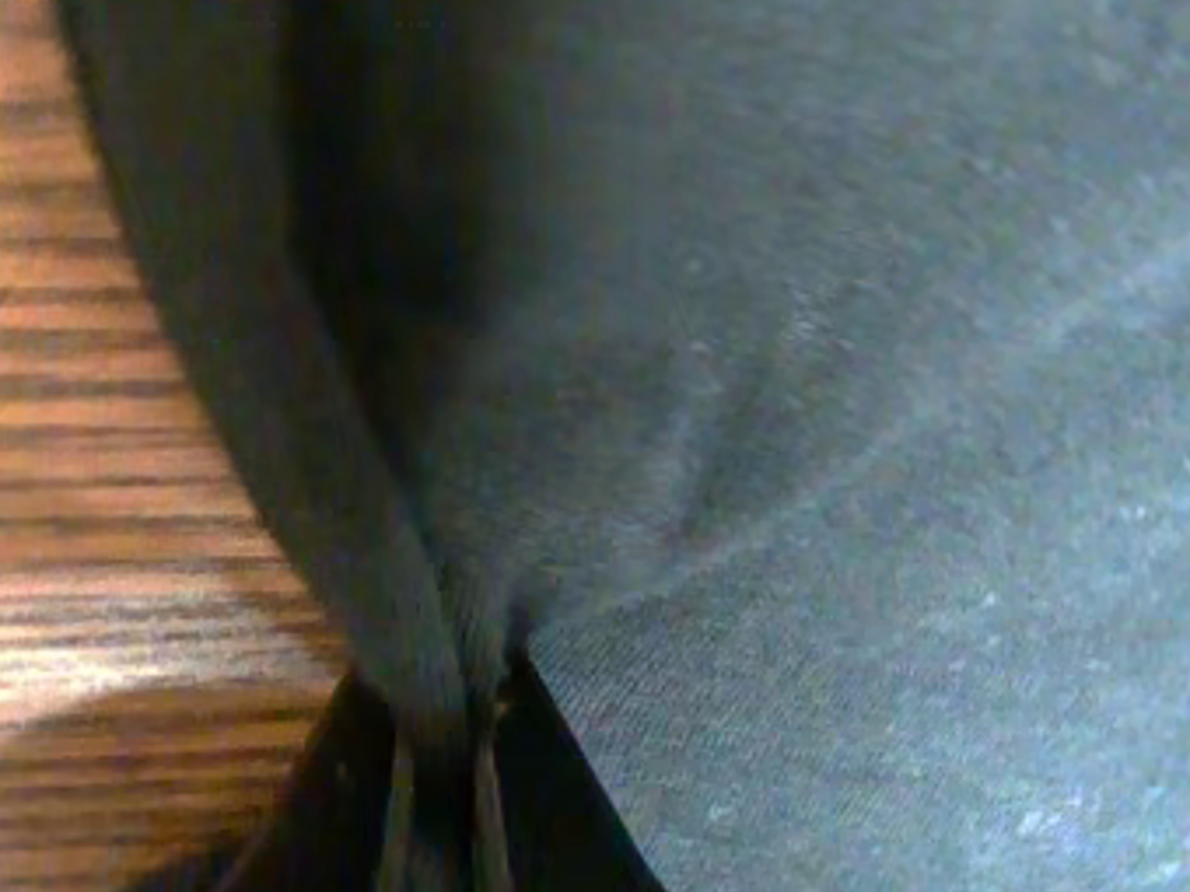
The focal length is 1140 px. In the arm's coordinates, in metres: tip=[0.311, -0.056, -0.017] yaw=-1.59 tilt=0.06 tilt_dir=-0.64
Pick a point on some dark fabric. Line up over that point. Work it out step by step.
Dark fabric: at (831, 82)
Spot straight below the gripper: (437, 702)
Error right in the image ≈ 0.025 m
Error up in the image ≈ 0.053 m
Image right, in the arm's axes = (cos(yaw), sin(yaw)) = (cos(-1.59), sin(-1.59)) = (-0.019, -1.000)
Image up, in the arm's axes = (-sin(yaw), cos(yaw)) = (1.000, -0.019)
Move = error right × image right + error up × image up = 0.025 × (-0.019, -1.000) + 0.053 × (1.000, -0.019) = (0.053, -0.026) m
New position = tip + move = (0.311, -0.056) + (0.053, -0.026) = (0.364, -0.082) m
Length of the move = √(0.053² + (-0.026)²) = 0.059 m
Lined up already (within 0.02 m)? 0.059 ≥ 0.02, so no
